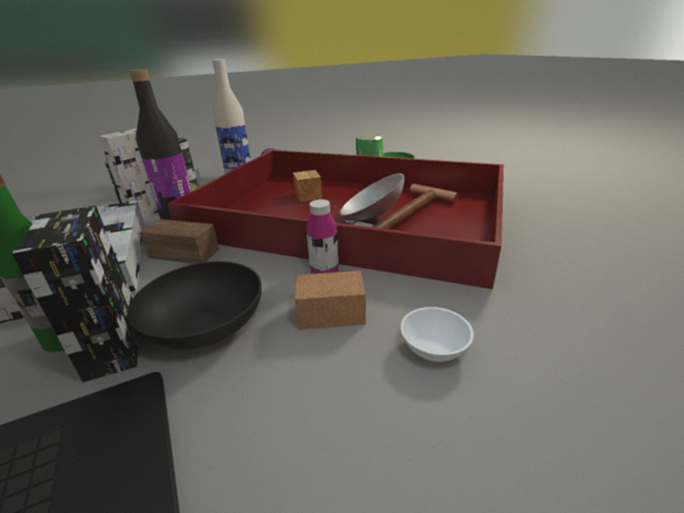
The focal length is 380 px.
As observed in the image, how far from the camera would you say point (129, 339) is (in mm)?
459

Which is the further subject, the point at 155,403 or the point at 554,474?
the point at 155,403

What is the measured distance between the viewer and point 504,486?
0.33m

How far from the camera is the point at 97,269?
0.40 meters

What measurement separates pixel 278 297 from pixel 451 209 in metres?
0.45

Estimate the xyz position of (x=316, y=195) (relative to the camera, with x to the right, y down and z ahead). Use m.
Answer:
(-0.060, -0.146, 0.903)

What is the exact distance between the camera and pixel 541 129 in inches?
56.91

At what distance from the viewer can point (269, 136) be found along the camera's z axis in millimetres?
1526

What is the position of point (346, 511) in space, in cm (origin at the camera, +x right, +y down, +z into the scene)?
(0.4, 21.2, 31.4)

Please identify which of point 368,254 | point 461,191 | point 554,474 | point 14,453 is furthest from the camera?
point 461,191

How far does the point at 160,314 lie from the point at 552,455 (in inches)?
19.39

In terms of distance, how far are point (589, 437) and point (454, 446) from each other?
0.13 meters

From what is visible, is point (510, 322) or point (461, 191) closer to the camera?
point (510, 322)

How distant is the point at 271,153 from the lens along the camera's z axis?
1035mm

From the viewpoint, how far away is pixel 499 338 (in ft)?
1.58

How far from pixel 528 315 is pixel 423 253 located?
0.555ft

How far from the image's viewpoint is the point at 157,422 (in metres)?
0.38
